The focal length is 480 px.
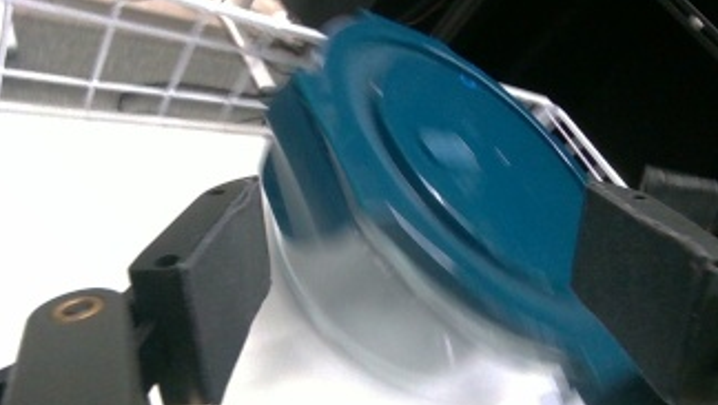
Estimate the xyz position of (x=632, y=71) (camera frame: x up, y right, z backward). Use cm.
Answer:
(32.3, 67.7, -115.4)

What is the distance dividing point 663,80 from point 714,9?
171mm

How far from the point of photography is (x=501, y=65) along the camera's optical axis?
139.2 cm

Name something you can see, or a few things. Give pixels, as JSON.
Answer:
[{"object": "blurred container", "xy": [442, 213]}]

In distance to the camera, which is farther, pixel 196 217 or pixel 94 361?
pixel 196 217

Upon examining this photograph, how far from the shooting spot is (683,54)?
1.07 m

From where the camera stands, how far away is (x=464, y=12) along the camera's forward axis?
139.7 cm

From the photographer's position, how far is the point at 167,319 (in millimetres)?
71

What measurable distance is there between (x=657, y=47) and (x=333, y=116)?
1.26 m

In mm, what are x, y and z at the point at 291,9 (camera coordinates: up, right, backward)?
(810, -280, -2070)

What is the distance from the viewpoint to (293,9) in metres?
2.06

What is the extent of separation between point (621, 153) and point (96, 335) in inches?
52.36

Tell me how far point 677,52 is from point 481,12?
20.76 inches

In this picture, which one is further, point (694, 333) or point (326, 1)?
point (326, 1)

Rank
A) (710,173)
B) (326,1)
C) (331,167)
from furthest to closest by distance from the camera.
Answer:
1. (326,1)
2. (710,173)
3. (331,167)

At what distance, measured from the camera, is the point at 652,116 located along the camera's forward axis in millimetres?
1127

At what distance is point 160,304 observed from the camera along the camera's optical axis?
2.77 inches

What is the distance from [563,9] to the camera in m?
1.26
